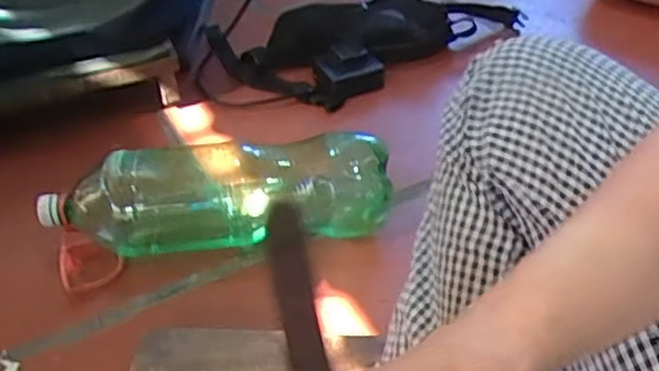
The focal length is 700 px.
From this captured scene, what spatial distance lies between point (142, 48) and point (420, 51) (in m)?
0.366

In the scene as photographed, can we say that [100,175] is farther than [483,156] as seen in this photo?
Yes

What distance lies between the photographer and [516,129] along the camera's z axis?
450 mm

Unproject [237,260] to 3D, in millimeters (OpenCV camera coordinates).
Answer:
(-90, 74, 688)

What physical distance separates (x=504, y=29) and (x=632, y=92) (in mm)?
607

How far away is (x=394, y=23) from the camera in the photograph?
36.88 inches

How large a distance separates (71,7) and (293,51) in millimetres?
277

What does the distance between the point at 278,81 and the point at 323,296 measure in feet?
1.269

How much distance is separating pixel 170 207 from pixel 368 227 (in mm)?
193

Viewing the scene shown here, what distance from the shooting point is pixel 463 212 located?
46.8cm

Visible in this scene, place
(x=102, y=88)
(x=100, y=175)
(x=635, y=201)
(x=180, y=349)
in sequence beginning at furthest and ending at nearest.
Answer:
(x=102, y=88) > (x=100, y=175) > (x=180, y=349) > (x=635, y=201)

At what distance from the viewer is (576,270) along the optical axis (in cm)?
28.7

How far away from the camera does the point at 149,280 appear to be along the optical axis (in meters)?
0.679

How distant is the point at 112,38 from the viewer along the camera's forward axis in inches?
32.27

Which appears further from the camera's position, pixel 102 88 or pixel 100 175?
pixel 102 88

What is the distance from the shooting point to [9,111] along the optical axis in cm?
81.4

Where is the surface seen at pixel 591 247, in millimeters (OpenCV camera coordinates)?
(108, 26, 290)

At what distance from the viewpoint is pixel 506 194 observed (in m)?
0.444

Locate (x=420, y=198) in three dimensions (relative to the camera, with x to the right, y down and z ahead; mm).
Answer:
(98, 14, 751)

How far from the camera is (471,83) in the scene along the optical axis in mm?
494

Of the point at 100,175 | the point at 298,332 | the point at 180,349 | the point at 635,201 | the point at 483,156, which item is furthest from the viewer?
the point at 100,175

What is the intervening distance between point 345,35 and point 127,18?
0.889 feet

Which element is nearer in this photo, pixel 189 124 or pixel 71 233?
pixel 71 233
